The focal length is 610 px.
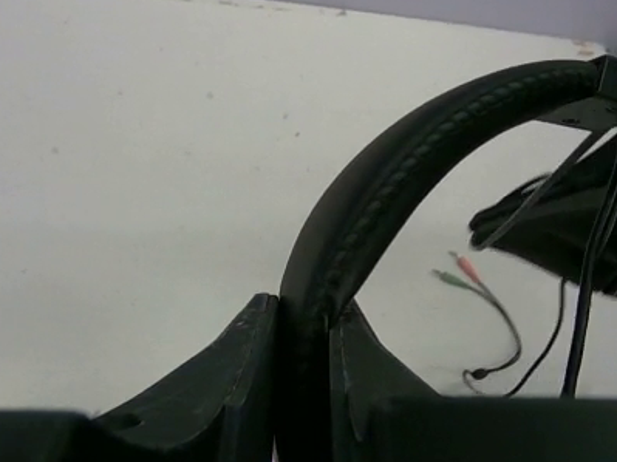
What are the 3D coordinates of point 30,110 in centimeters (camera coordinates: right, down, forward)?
(-28.5, -12.4, 62.8)

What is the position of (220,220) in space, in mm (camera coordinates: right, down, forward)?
(-91, -11, 634)

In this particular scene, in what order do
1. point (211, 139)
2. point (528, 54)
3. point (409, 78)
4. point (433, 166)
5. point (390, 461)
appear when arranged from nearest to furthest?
point (390, 461) < point (433, 166) < point (211, 139) < point (409, 78) < point (528, 54)

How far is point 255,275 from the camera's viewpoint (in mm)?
618

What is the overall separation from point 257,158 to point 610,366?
476 mm

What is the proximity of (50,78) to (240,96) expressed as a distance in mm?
204

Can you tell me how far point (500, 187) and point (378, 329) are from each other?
267mm

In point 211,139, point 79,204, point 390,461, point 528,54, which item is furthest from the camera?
point 528,54

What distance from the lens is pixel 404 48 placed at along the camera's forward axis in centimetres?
82.0

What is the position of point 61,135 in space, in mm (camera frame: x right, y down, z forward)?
(-253, -98, 626)

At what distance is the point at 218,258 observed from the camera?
61.5cm

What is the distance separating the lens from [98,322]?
0.56 metres

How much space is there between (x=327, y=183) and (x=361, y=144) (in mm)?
75

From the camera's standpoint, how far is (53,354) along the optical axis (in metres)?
0.53

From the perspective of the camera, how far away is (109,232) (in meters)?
0.59

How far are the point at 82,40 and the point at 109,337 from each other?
13.47 inches

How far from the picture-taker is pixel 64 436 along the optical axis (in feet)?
0.12

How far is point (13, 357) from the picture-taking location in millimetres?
524

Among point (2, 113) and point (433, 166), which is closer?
point (433, 166)

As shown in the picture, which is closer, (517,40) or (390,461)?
(390,461)

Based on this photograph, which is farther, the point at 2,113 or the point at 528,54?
the point at 528,54

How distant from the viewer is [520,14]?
2.843 ft

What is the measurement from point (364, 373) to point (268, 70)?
0.68m
